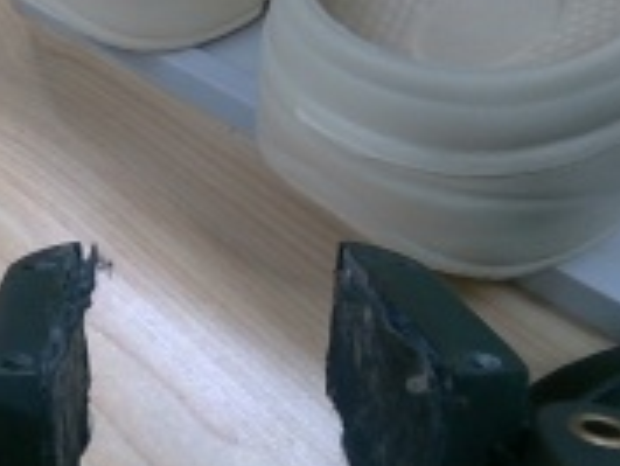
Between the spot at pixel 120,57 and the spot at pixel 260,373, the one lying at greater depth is the spot at pixel 120,57.
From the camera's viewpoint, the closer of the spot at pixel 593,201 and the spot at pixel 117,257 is the spot at pixel 593,201.
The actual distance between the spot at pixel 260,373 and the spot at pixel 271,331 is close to 1.1 cm.
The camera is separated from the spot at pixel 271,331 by 18.1 cm.
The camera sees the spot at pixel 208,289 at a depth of 18.7 cm.
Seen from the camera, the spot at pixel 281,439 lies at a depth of 16.6 cm.
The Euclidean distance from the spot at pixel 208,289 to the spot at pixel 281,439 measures 4.2 cm.
